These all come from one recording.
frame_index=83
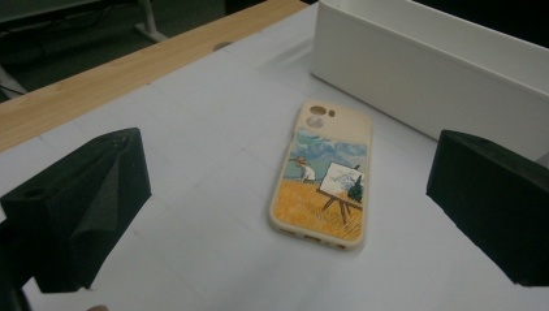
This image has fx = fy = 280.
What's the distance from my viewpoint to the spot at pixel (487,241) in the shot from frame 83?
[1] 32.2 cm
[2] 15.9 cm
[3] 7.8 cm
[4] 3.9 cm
[3] 7.8 cm

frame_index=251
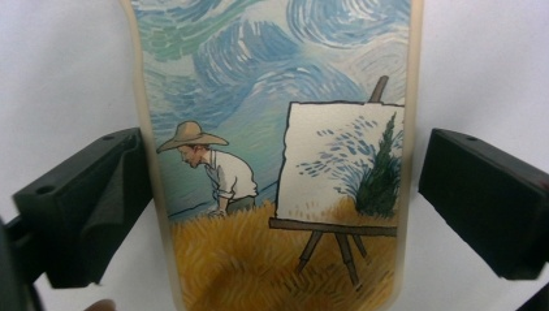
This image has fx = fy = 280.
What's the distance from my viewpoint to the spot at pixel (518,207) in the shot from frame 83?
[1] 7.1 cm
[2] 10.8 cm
[1] 7.1 cm

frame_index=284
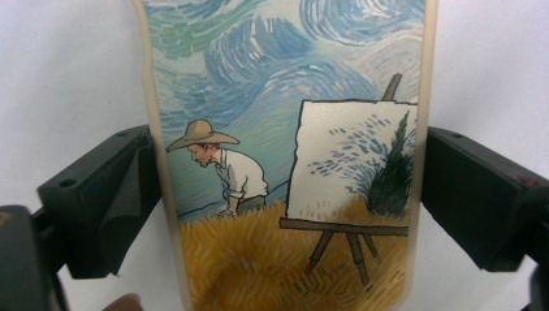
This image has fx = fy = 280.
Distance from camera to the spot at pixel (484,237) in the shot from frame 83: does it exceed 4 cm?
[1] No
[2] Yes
[2] Yes

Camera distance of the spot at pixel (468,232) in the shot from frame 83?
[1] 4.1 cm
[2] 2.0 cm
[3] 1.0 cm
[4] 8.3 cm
[4] 8.3 cm

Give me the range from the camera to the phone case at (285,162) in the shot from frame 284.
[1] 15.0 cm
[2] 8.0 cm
[2] 8.0 cm

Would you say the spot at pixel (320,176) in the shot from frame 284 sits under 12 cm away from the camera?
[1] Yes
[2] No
[1] Yes

